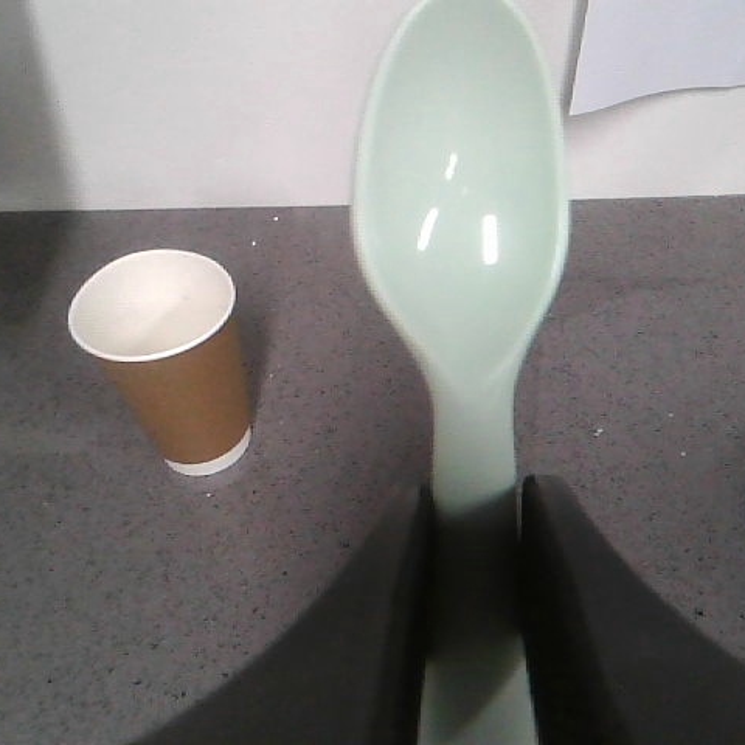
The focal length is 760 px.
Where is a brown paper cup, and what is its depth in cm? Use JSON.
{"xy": [152, 314], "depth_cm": 47.1}
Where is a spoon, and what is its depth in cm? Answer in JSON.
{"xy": [460, 210], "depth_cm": 14.2}
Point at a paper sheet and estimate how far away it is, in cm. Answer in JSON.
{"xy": [646, 47], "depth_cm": 57.8}
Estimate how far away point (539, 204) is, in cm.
14.5
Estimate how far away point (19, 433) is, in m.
0.523
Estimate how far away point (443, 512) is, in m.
0.122
